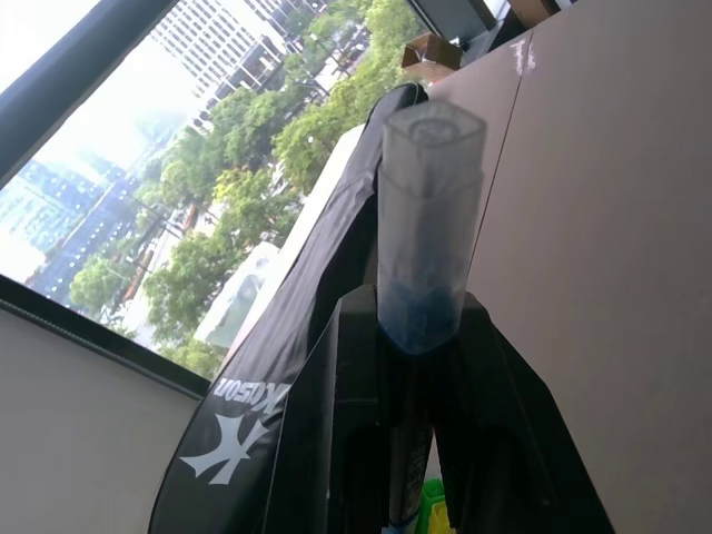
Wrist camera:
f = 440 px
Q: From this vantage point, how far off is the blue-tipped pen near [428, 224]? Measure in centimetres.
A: 6.0 centimetres
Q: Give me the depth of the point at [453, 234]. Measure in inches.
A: 2.4 inches
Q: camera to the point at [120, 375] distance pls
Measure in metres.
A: 0.889 metres
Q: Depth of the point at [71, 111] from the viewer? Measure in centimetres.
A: 94.6 centimetres
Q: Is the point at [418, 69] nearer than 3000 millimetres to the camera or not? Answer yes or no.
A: yes
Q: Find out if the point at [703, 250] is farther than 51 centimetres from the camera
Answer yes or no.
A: no
